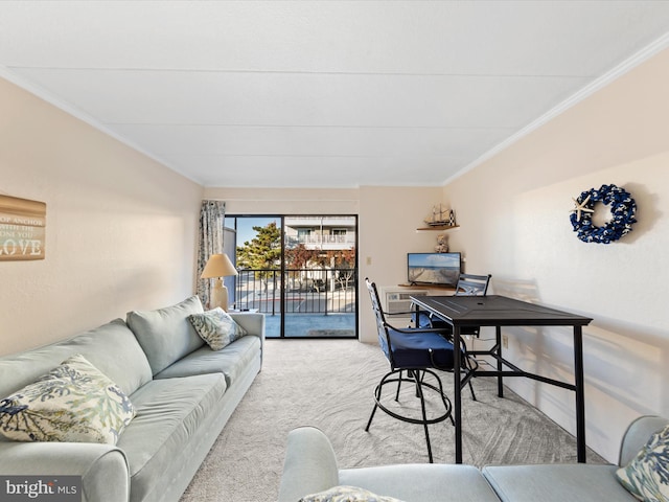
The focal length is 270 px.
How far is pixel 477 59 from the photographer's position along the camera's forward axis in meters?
1.50

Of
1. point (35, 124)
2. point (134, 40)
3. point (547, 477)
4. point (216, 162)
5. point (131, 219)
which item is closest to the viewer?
point (547, 477)

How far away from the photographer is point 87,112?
2.08 meters

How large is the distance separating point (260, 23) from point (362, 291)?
11.2ft

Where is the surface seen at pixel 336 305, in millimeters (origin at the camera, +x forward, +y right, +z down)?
(4785, 28, 989)

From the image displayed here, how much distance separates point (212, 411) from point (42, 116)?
232 cm

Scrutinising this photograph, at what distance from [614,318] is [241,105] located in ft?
9.33

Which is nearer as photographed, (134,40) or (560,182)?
(134,40)

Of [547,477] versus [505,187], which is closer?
[547,477]

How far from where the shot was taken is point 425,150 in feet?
9.29

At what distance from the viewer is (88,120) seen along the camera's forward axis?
84.9 inches

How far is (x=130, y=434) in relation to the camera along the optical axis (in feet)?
4.30

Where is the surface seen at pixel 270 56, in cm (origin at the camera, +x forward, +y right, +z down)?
(149, -36, -109)

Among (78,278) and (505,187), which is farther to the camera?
(505,187)

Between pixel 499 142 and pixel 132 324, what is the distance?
370 cm

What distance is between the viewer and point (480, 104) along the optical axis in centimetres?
195

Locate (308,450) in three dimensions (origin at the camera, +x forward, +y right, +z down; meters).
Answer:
(0.97, -0.09, 0.73)

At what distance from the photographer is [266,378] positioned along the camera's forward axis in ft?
9.44

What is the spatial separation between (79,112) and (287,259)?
2.93 metres

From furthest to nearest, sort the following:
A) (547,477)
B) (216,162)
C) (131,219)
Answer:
(216,162) → (131,219) → (547,477)

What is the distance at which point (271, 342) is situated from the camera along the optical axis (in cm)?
414

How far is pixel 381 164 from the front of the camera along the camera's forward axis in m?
3.29

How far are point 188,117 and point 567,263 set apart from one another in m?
3.13
